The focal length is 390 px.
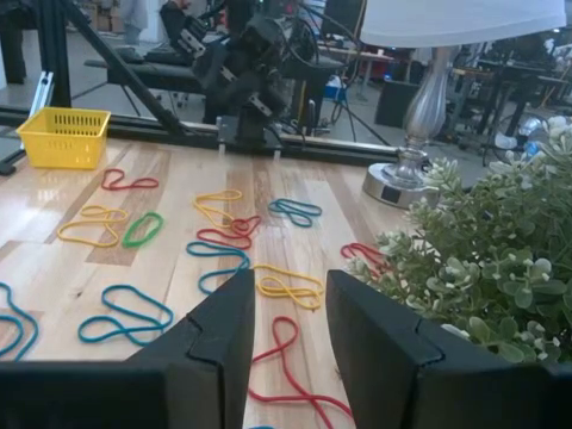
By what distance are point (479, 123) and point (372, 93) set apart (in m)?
1.213

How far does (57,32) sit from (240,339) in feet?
2.461

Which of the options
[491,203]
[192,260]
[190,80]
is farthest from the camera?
[190,80]

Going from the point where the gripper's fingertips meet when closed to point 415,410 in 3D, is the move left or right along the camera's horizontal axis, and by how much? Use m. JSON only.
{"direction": "right", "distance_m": 0.018}

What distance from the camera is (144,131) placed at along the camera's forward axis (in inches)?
28.68

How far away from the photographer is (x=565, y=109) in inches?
154.28

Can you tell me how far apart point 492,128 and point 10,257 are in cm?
426.5

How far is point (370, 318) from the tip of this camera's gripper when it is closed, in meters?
0.035

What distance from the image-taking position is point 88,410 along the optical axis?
3.5cm

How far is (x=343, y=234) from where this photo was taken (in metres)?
0.523

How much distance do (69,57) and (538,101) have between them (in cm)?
441.1

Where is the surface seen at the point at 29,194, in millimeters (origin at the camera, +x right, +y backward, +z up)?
(-333, -476, 26)

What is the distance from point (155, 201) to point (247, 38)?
265 millimetres

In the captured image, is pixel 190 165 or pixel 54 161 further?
pixel 190 165

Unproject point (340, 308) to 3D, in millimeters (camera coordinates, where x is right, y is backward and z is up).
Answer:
(13, -94, -23)

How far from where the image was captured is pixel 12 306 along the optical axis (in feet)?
1.001

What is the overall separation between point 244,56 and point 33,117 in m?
0.344

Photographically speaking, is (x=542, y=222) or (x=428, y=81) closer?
(x=542, y=222)

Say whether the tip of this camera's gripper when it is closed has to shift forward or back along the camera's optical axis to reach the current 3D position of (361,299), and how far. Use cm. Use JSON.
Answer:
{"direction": "back", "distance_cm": 2.4}

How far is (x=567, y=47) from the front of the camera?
3.682 m

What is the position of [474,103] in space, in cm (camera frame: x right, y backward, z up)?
(191.8, -409.9, 113.7)

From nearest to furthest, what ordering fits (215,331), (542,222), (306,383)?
(215,331) < (542,222) < (306,383)

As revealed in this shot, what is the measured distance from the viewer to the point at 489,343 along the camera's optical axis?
0.146 m

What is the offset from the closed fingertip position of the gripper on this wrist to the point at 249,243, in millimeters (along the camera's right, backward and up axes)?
(-46, -351, -16)

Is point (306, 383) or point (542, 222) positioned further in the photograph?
point (306, 383)

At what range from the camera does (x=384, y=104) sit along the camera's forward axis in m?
4.177

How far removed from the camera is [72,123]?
63.2 centimetres
